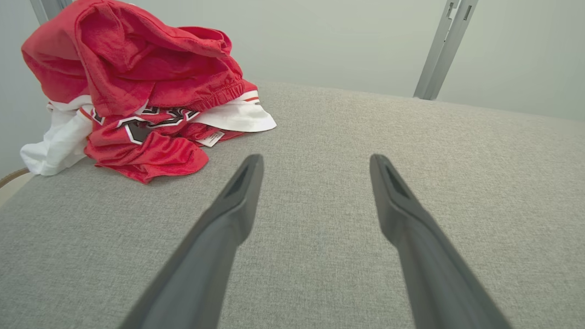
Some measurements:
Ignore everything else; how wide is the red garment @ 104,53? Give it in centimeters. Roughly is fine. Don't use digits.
nine centimetres
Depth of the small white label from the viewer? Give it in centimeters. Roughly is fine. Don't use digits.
thirty-one centimetres
